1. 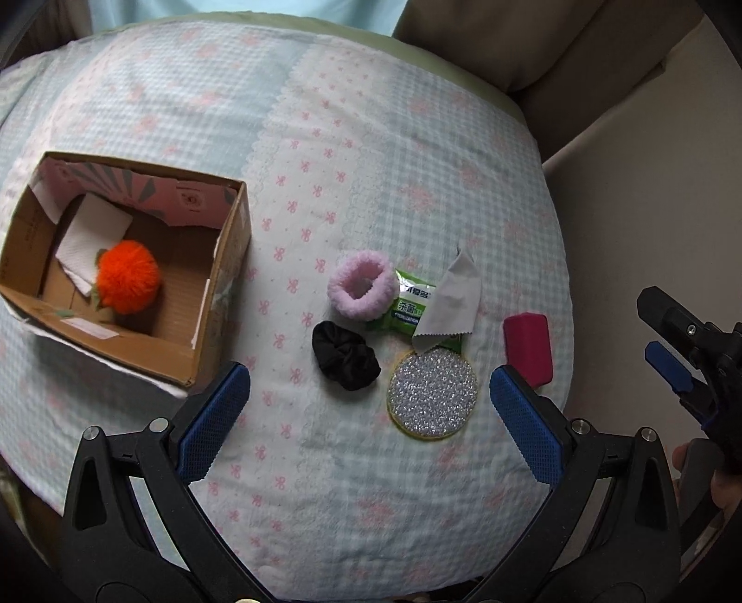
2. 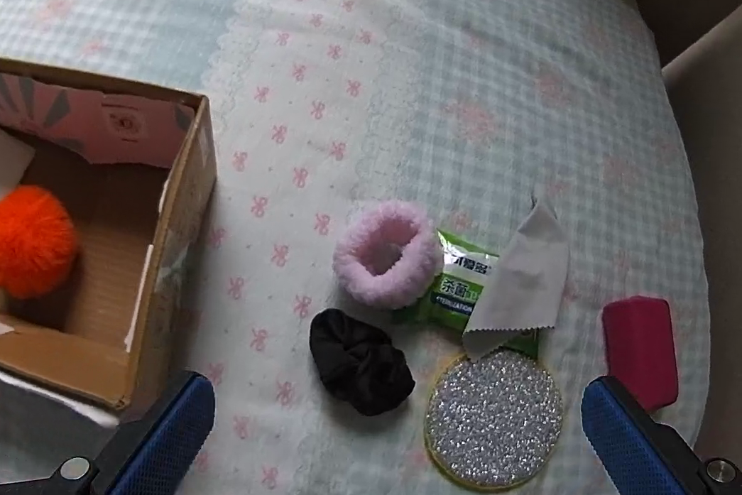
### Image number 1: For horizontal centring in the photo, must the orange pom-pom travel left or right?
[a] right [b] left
[a]

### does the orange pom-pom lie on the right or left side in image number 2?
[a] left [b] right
[a]

